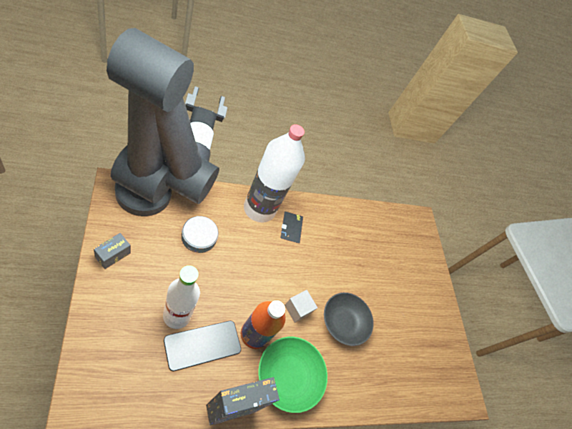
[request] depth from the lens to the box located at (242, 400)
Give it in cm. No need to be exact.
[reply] 71 centimetres
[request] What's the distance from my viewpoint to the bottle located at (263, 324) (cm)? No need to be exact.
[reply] 83 centimetres
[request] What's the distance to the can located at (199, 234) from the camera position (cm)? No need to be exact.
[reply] 100 centimetres
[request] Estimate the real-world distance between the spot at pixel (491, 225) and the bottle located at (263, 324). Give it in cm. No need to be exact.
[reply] 192 centimetres
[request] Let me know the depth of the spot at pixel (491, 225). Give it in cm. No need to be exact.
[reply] 234 centimetres
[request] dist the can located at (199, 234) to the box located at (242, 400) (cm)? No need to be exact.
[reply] 41 centimetres
